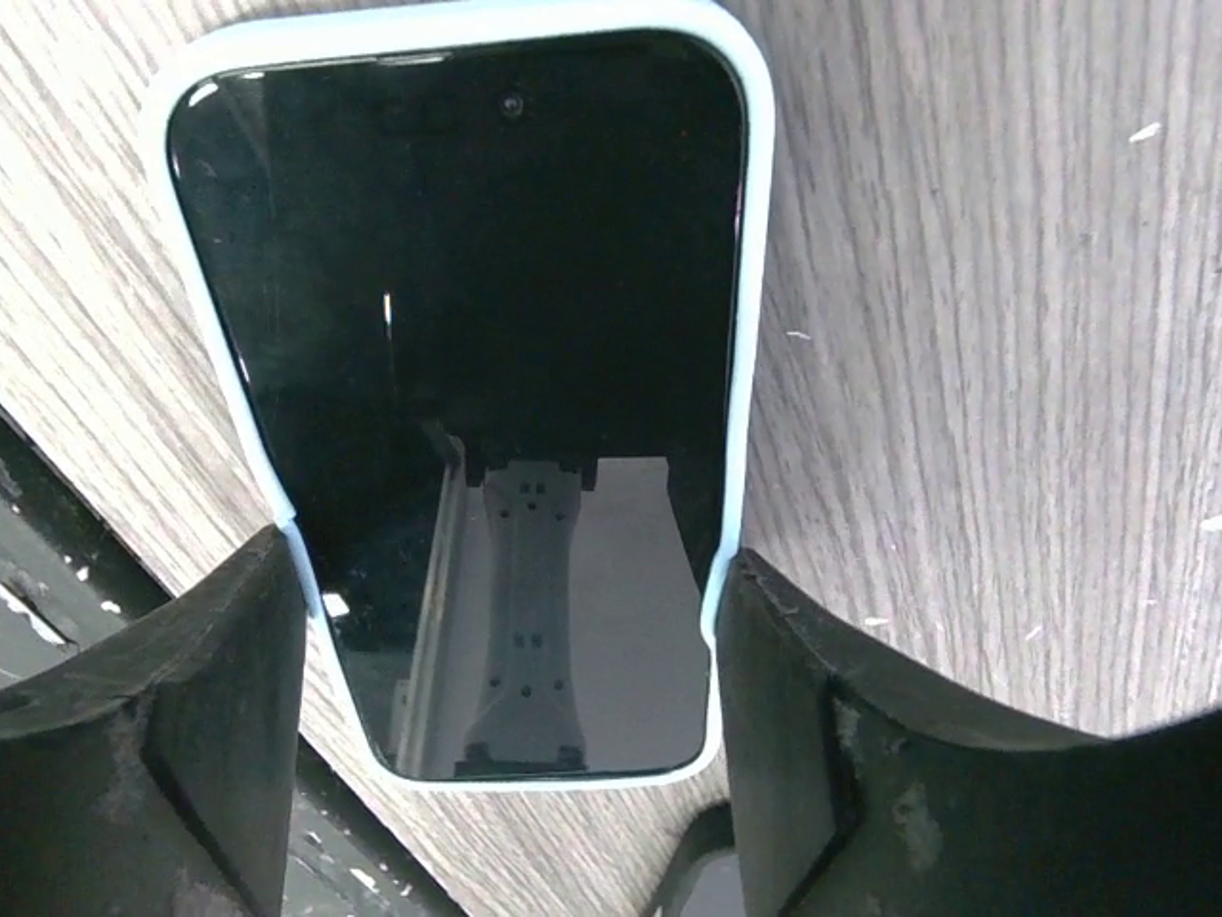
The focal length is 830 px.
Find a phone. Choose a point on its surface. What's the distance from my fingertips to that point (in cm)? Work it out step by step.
Where the fingertips would meet: pixel (520, 555), depth ≈ 14.9 cm
Phone: pixel (463, 176), depth ≈ 10.2 cm
Ahead = object depth - fingertip depth = 10.2 - 14.9 = -4.7 cm
Right of the fingertips ≈ -0.6 cm
Down from the fingertips ≈ -5.2 cm
Distance = √(ahead² + right² + down²) = √((-4.7)² + (-0.6)² + (-5.2)²) = 7.0 cm
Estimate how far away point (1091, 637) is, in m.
0.167
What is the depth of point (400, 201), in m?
0.104
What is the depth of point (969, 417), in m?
0.134
